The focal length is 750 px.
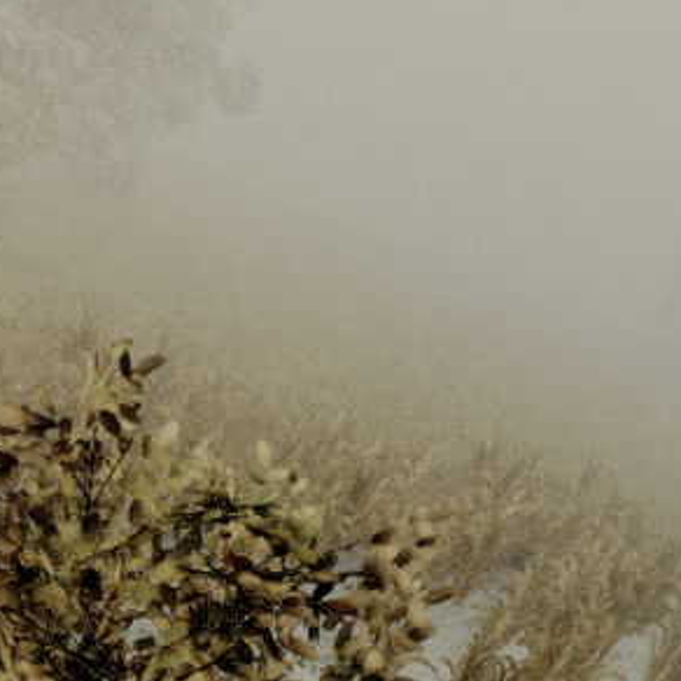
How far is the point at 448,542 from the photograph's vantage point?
950 cm

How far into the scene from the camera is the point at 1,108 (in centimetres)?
2047

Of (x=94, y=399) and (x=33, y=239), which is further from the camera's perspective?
(x=33, y=239)

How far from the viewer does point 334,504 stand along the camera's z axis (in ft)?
31.4

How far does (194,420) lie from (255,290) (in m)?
12.8

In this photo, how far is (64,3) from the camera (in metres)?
19.7

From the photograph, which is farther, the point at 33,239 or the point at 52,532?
the point at 33,239

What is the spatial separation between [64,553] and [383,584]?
1.60m

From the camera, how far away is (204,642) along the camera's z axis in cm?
381

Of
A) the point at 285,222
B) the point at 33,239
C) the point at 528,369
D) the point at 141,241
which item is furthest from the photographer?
the point at 285,222

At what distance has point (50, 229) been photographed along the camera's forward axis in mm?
20655

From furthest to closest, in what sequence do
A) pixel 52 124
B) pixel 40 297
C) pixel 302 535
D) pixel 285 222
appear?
pixel 285 222 > pixel 52 124 > pixel 40 297 > pixel 302 535

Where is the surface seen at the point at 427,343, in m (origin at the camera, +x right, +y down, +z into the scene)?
(3.29, 0.27, 27.17)

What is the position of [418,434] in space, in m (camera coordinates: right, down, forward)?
(1.81, 2.19, 16.53)

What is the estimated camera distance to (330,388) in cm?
1720

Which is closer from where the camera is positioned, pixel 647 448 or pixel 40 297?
pixel 40 297

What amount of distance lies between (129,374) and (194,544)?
1.09 meters

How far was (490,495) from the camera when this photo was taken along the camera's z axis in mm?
11173

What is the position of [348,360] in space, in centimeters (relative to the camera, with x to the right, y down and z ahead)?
(32, 67, 2079)

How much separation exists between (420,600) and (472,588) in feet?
25.0

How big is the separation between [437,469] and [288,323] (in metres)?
7.72
